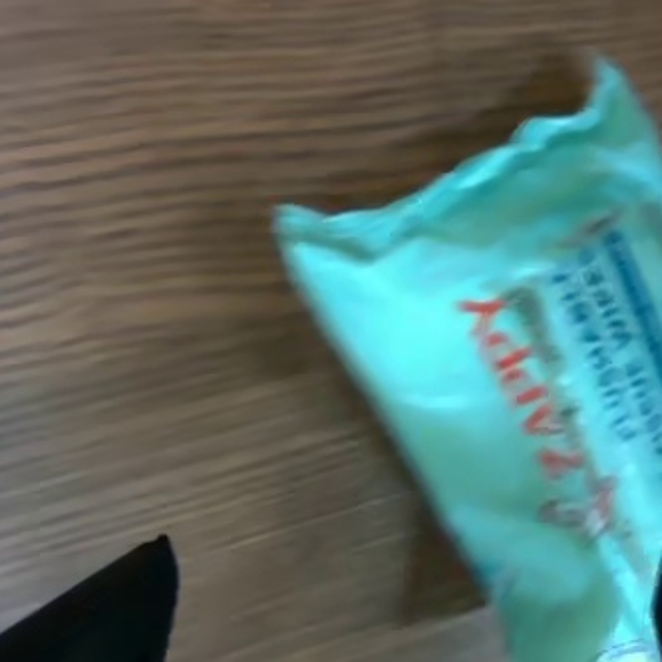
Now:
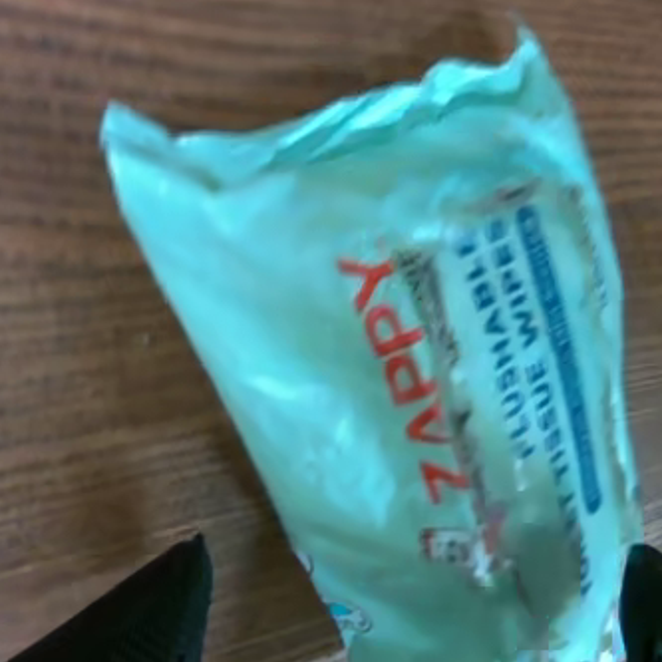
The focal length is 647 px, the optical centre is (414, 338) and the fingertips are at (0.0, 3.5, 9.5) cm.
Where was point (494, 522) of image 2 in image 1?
[605, 493]
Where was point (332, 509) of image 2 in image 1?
[472, 490]
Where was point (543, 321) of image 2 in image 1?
[636, 325]
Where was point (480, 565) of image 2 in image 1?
[594, 529]
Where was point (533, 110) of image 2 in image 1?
[616, 140]
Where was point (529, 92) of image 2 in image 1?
[613, 123]
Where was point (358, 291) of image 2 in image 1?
[478, 323]
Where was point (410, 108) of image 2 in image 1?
[507, 162]
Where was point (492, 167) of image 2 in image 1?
[579, 203]
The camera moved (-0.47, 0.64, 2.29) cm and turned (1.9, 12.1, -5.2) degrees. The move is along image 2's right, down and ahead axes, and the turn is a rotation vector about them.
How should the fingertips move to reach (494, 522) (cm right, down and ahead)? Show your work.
Same point in image 1: (605, 493)
Lens distortion: small
With the camera's turn undone = (605, 493) rotated by (-1.9, -12.1, 5.2) degrees = (449, 520)
Parallax in x = 449 - 494 = -45 px
Pixels from centre = 449 - 414 = 35 px
Depth = (focal length × move right - pixels from centre × move ahead) / parallax = (647 × (-0.47) - 35 × 2.29) / (-45) = (-304.09 - 80.15) / (-45) = -384.24 / (-45) = 8.5 cm
Right of the camera = (x - centre x) × depth / focal length = (494 - 414) × 8.5 / 647 = 1.1 cm
Down from the camera = (y - centre y) × depth / focal length = (522 - 338) × 8.5 / 647 = 2.4 cm
From the fingertips = (right, down, depth) - fingertips = (1.1, 2.4, 8.5) - (0.0, 3.5, 9.5) = (1.1, -1.1, -1.0) cm
Would the fingertips close on that exact spot? maybe
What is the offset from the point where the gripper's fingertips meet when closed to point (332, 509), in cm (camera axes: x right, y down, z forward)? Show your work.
Same point in image 1: (472, 490)
Lens distortion: small, but the shift is too small to rely on once the turn is undone
Depth ≈ 8.5 cm
Right of the camera = (x - centre x) × depth / focal length = (332 - 414) × 8.5 / 647 = -1.1 cm
Down from the camera = (y - centre y) × depth / focal length = (509 - 338) × 8.5 / 647 = 2.2 cm
From the fingertips = (right, down, depth) - fingertips = (-1.1, 2.2, 8.5) - (0.0, 3.5, 9.5) = (-1.1, -1.3, -1.0) cm
Would the fingertips close on that exact spot? maybe
